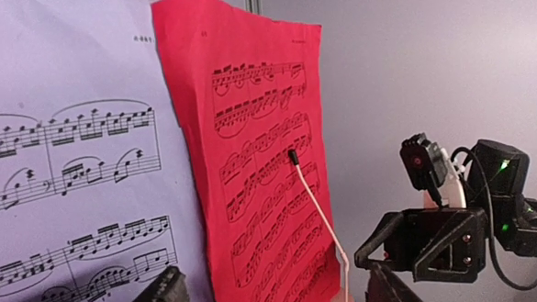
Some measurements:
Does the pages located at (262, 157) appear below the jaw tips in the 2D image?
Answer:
no
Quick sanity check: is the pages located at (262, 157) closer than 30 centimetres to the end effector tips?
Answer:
yes
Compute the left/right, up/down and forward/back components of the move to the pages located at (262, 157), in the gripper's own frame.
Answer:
left: 1.0 centimetres / down: 2.2 centimetres / forward: 11.5 centimetres
